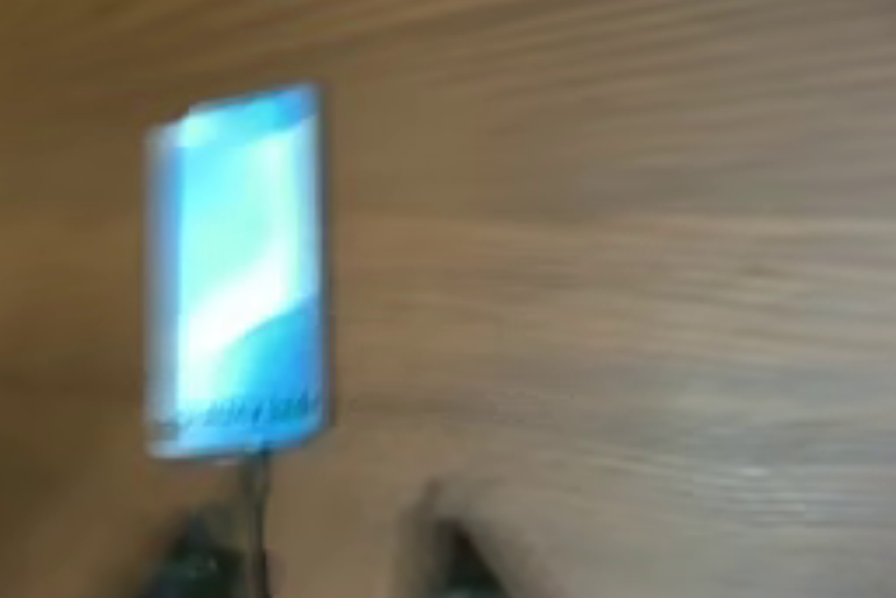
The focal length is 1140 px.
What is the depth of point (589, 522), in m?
0.425
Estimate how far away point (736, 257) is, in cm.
42.9
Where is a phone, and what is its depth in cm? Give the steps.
Pixel: (236, 194)
Endpoints: (238, 99), (238, 452)
Apparent size = 452 - 99 = 353 px
Real size: about 16.1 cm
Depth = focal length * real size / apparent size = 1140 * 16.1 / 353 = 52.0 cm
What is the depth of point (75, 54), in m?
0.600
